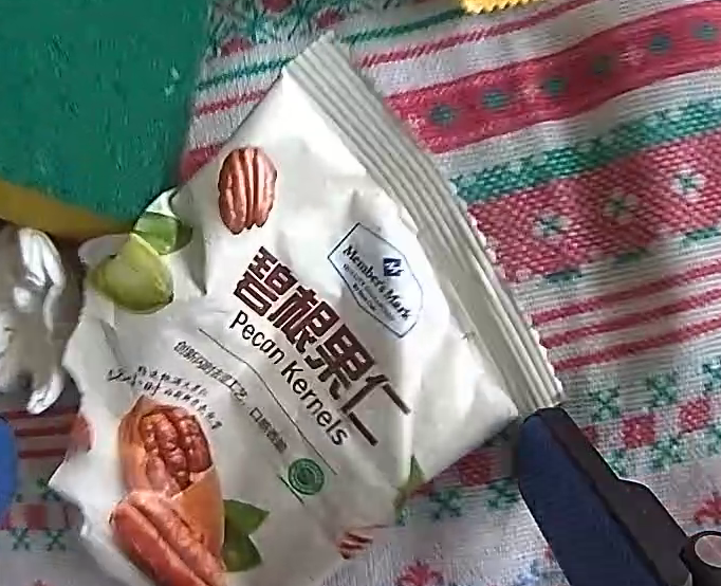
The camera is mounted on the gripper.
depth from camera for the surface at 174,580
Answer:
about 115 mm
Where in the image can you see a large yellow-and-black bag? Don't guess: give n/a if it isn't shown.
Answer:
n/a
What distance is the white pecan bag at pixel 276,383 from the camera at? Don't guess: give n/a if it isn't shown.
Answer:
about 118 mm
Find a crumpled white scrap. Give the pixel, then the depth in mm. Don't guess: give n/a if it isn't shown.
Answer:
6,309, 122 mm
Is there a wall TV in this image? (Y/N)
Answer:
N
